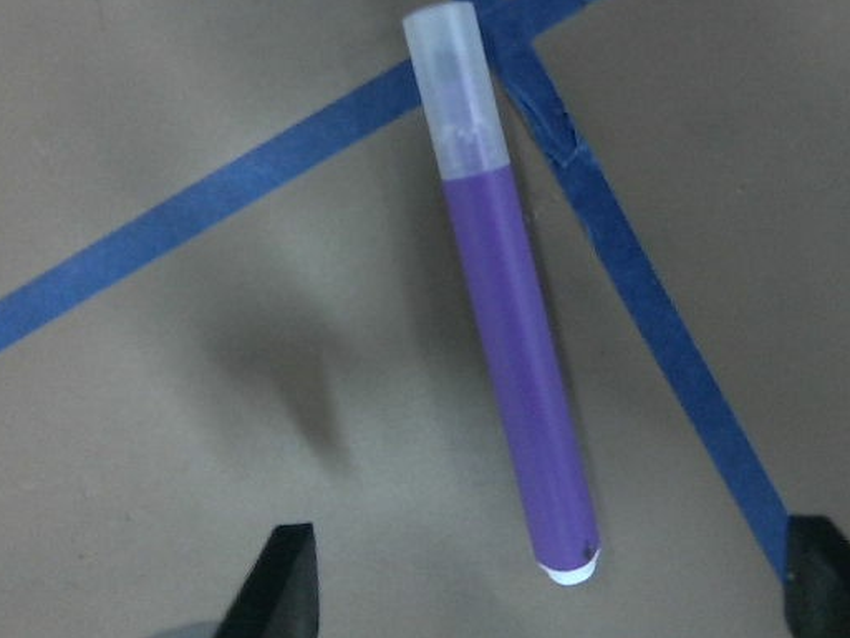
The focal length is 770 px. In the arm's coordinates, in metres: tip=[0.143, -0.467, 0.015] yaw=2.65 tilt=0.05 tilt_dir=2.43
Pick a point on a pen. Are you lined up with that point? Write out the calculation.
Pen: pixel (443, 35)
Spot straight below the gripper: (538, 504)
Error right in the image ~ -0.018 m
Error up in the image ~ 0.104 m
Image right, in the arm's axes = (cos(yaw), sin(yaw)) = (cos(2.65), sin(2.65)) = (-0.882, 0.472)
Image up, in the arm's axes = (-sin(yaw), cos(yaw)) = (-0.472, -0.882)
Move = error right * image right + error up * image up = -0.018 * (-0.882, 0.472) + 0.104 * (-0.472, -0.882) = (-0.033, -0.100) m
New position = tip + move = (0.143, -0.467) + (-0.033, -0.100) = (0.110, -0.567) m
Distance to move = sqrt((-0.033)**2 + (-0.100)**2) = 0.105 m
Lined up (within 0.02 m)? 0.105 >= 0.02, so no
